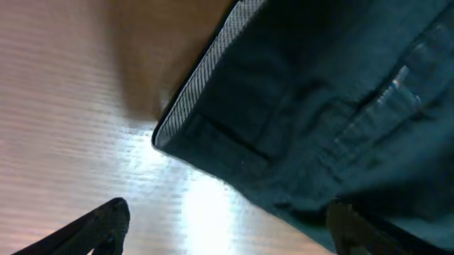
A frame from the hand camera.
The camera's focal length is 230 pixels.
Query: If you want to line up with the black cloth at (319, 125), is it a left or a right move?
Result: right
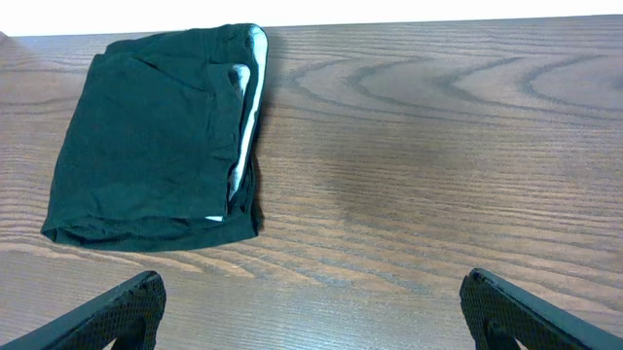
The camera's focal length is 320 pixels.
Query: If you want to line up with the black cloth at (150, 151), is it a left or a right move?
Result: left
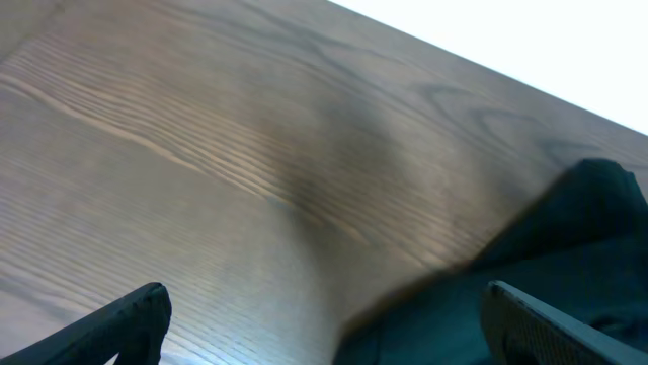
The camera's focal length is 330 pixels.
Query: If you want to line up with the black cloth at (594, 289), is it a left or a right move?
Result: right
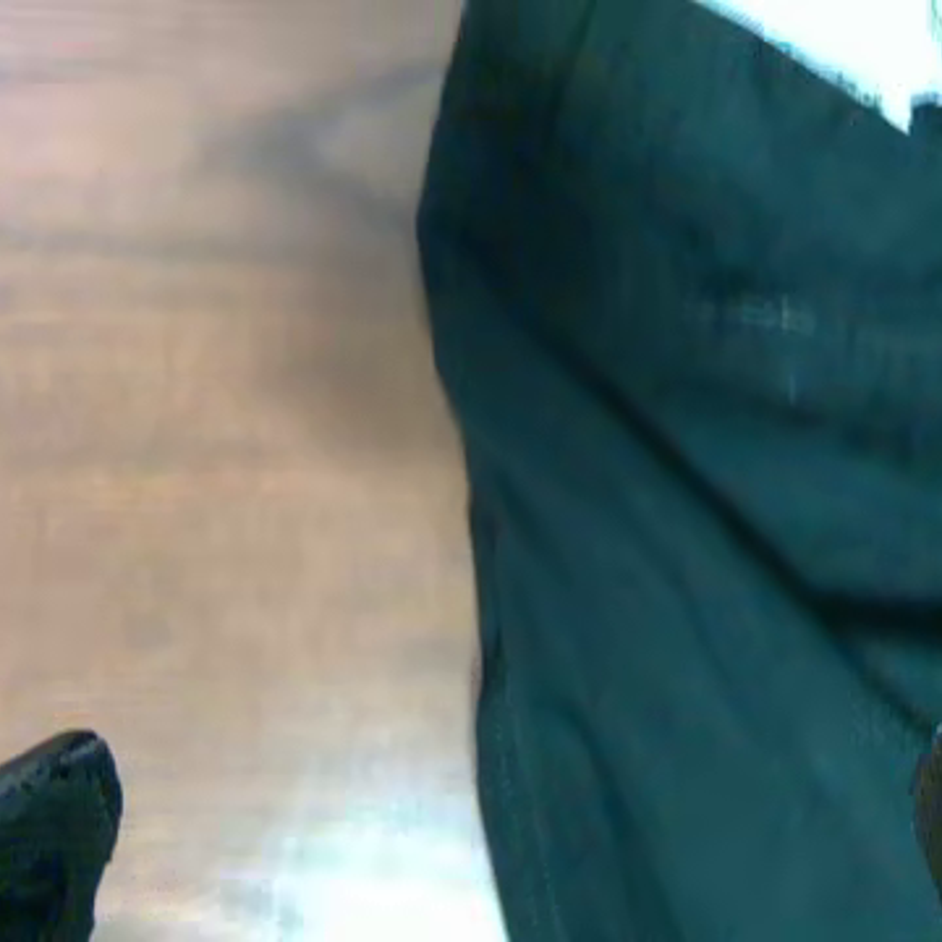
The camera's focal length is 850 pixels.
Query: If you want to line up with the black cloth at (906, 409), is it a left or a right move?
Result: right
